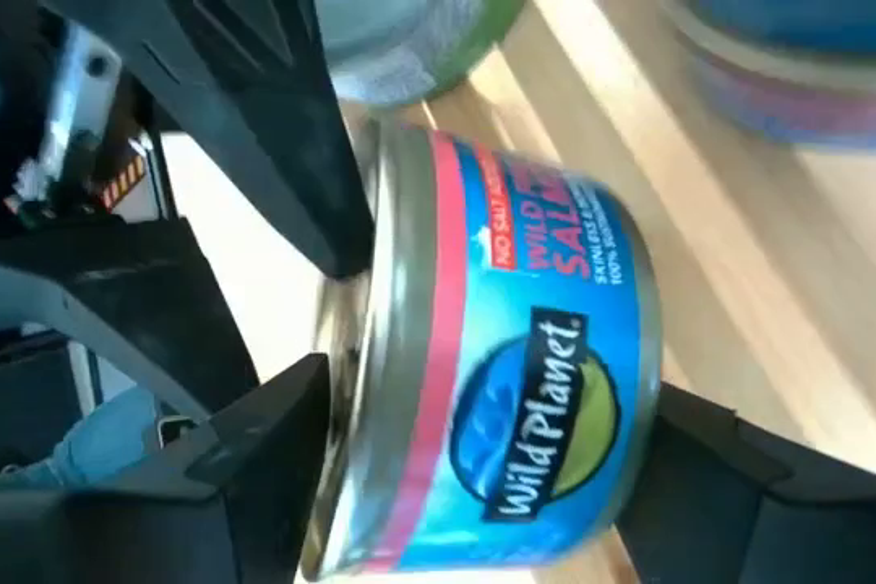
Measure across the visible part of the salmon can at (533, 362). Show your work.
Physical size ≈ 6.0 cm
Edges: (321, 349), (658, 371)
Apparent size = √((658 - 321)² + (371 - 349)²) = 338 px
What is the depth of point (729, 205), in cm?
12.2
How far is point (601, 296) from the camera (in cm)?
7.7
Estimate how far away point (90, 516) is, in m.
0.037
